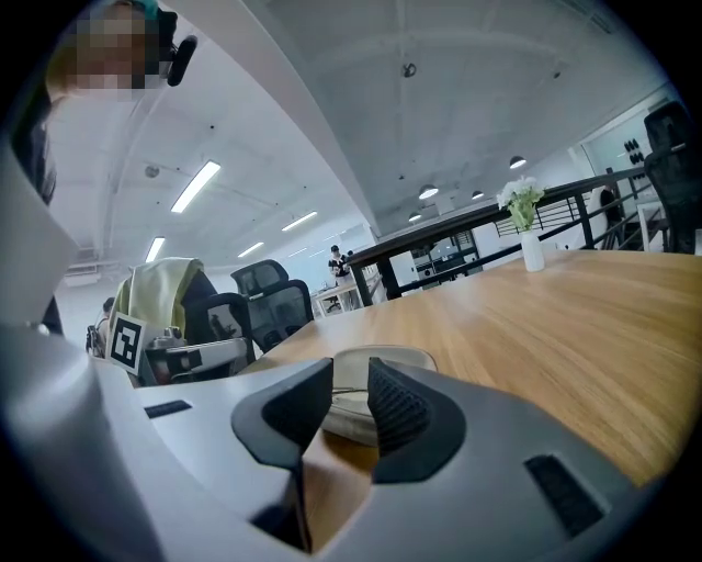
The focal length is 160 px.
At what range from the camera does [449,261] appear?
6435 mm

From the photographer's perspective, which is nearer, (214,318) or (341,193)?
(214,318)

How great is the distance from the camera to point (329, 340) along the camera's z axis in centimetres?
50.5

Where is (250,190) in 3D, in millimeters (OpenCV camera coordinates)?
(-2448, -2161, 3443)

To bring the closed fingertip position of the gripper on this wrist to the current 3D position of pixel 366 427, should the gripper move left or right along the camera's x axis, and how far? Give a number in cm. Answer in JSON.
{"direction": "right", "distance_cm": 2.3}

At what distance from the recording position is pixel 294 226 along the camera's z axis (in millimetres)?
5395

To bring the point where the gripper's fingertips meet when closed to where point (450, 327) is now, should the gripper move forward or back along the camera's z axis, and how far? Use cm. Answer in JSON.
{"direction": "forward", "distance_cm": 21.5}

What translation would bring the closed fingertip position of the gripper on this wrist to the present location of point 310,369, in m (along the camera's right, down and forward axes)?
(-0.015, -0.002, -0.022)

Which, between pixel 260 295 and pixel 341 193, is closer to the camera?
pixel 260 295

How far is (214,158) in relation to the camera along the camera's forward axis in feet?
6.852

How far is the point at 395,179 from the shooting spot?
4.614m

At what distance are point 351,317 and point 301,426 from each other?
0.625 m

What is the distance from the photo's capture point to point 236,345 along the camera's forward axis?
17.6cm

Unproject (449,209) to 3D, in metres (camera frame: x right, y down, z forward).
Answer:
(3.750, -2.624, 5.481)

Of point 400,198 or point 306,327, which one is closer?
point 306,327

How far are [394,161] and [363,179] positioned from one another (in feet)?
3.207

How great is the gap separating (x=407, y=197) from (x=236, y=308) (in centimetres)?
670.9

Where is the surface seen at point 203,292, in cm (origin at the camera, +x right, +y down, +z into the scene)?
(-50.3, 4.9, 45.8)

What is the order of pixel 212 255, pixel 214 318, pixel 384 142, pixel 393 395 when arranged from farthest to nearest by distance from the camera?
pixel 212 255 → pixel 384 142 → pixel 214 318 → pixel 393 395

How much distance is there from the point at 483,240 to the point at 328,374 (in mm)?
8187

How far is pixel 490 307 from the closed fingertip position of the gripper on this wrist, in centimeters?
39.7

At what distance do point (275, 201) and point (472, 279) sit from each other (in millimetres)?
5126

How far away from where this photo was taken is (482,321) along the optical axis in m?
0.286

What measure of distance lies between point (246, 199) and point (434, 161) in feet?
17.783

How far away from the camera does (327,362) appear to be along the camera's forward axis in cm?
9.7

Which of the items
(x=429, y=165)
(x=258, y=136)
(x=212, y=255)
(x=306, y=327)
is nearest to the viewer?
(x=306, y=327)

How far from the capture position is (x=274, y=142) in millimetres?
2439
